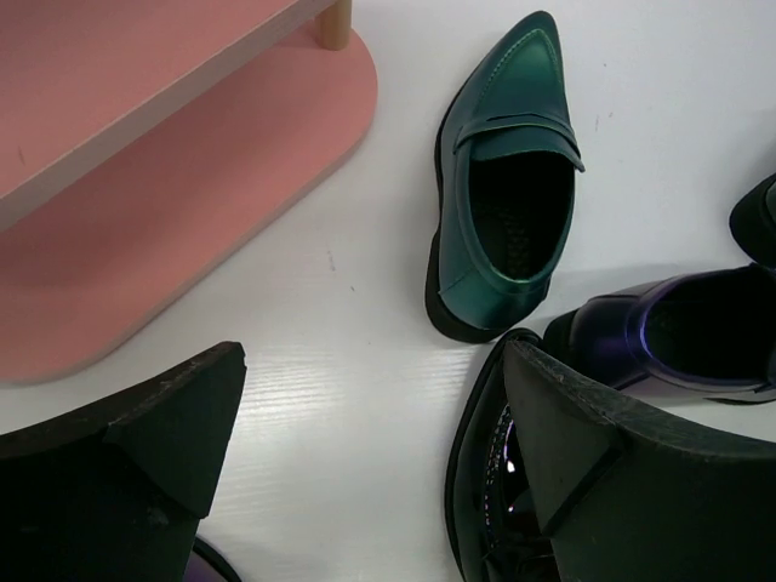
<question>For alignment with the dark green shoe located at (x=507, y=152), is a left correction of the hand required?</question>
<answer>no</answer>
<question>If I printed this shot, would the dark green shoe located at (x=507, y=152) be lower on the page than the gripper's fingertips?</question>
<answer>no</answer>
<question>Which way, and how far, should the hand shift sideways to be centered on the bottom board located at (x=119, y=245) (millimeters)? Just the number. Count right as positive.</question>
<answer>-189</answer>
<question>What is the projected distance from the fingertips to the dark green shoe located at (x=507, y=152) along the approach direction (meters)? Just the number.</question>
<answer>0.196</answer>
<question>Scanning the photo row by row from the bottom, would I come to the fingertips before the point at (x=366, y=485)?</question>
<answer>no</answer>
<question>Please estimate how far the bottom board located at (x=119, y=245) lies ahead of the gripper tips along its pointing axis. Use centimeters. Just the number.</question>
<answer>16.2</answer>
